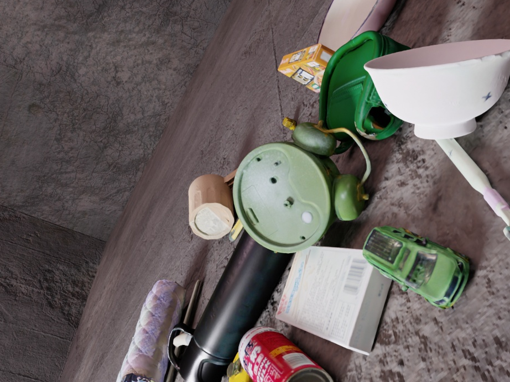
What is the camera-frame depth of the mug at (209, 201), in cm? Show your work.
Opposite edges: (211, 174), (211, 239)
Real span across the view ~ 12.1 cm
Span in the image = 239 - 174 = 65 px
Focal length ~ 510 px
Depth = focal length * real span / span in the image = 510 * 12.1 / 65 = 94.9 cm
